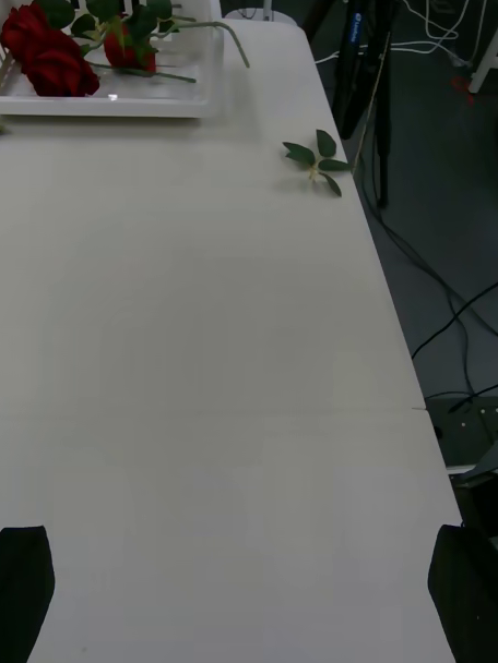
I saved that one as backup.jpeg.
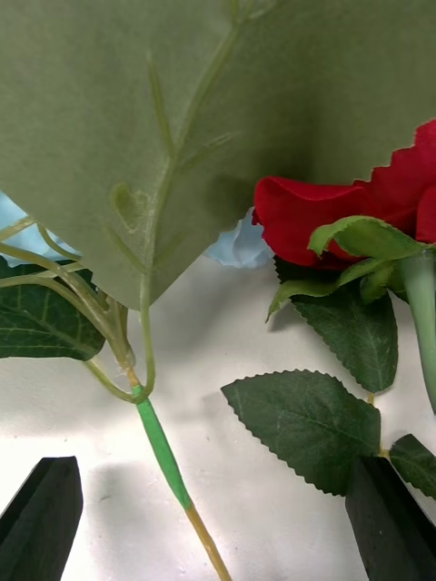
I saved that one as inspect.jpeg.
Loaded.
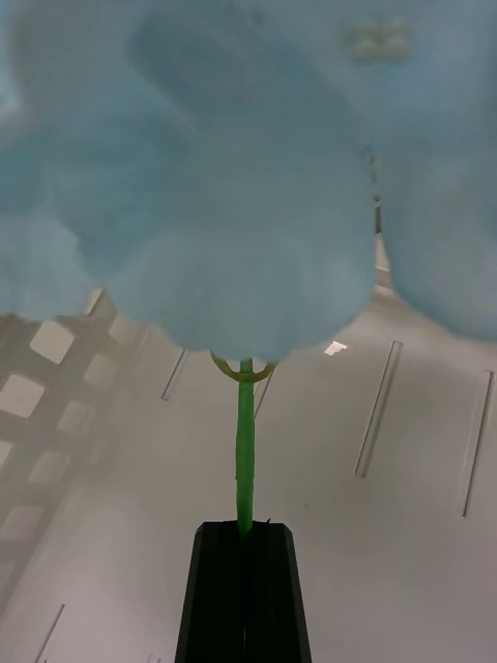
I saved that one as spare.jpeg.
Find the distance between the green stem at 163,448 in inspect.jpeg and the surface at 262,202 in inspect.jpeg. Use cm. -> 7.0 cm
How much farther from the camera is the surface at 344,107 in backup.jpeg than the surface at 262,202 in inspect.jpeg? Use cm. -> 105.2 cm
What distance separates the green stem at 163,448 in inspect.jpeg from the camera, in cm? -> 9.6 cm
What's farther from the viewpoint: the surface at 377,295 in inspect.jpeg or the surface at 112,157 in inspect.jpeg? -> the surface at 377,295 in inspect.jpeg
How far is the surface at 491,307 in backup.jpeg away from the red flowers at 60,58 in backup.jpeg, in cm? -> 151.5 cm
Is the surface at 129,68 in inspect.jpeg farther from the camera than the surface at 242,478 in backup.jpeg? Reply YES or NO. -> NO
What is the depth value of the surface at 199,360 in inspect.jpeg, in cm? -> 12.8 cm
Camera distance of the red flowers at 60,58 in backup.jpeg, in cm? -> 58.5 cm
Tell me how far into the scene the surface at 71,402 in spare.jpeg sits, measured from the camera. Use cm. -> 19.2 cm
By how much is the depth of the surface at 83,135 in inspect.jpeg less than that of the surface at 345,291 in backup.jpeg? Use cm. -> 41.5 cm
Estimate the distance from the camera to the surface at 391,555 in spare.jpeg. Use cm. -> 18.1 cm
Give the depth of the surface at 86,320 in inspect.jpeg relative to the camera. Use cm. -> 10.2 cm
